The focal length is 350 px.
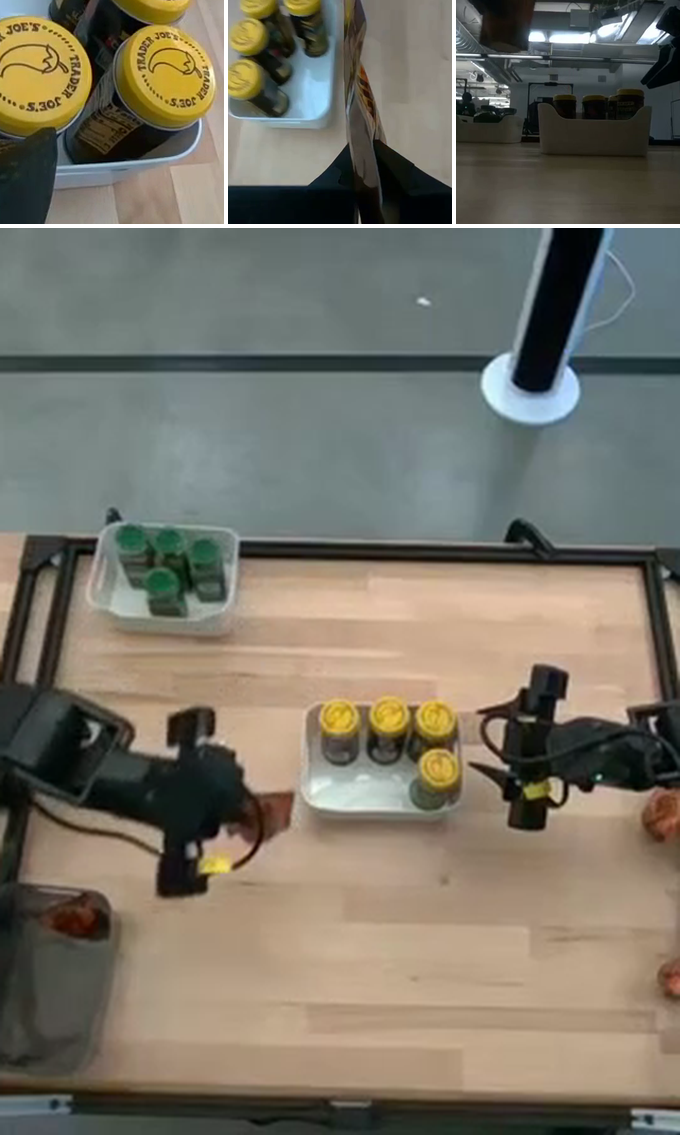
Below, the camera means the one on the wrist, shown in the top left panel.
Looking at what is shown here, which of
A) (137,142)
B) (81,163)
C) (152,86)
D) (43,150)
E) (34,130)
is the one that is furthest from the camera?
(81,163)

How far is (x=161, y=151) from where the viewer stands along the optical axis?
0.18 meters

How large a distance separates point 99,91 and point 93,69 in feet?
0.14

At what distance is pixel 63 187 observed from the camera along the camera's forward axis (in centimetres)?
21.8

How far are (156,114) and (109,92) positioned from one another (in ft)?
0.09

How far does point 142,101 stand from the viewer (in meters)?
0.15

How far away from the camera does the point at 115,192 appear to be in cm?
24.1

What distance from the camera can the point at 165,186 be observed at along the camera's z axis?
256mm

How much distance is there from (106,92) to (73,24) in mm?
115

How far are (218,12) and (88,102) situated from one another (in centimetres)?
24.1

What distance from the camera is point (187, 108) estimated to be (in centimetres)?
15.0

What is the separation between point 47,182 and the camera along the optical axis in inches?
3.67

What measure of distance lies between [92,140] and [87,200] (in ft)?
0.18

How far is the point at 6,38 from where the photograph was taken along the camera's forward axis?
0.13 m

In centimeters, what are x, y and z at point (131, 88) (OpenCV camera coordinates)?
(0.8, -1.0, 14.6)

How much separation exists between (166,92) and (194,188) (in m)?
0.14

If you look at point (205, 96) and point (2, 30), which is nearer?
point (2, 30)

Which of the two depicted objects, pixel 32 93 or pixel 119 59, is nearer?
pixel 32 93

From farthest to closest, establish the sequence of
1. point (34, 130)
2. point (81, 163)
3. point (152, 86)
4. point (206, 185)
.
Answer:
point (206, 185), point (81, 163), point (152, 86), point (34, 130)

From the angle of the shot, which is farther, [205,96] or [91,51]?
[91,51]

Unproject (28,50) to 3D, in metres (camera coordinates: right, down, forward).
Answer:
(-0.033, -0.024, 0.133)

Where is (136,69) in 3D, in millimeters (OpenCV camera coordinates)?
(10, -18, 147)

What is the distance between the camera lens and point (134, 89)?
14.6 centimetres
